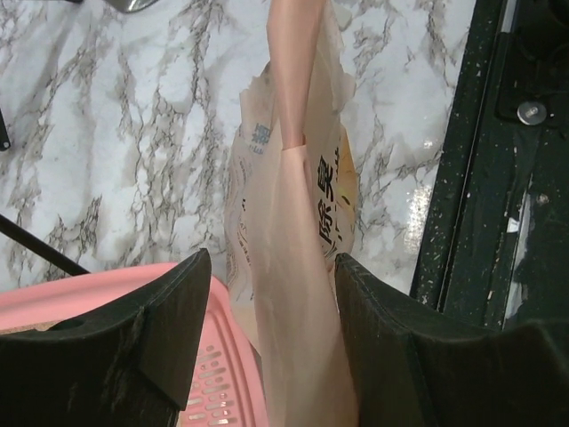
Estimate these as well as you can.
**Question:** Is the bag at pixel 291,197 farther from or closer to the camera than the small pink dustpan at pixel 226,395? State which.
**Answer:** Closer.

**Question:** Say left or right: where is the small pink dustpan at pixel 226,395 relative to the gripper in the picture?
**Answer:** Left.

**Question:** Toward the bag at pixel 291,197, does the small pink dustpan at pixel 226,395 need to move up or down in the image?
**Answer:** Up.

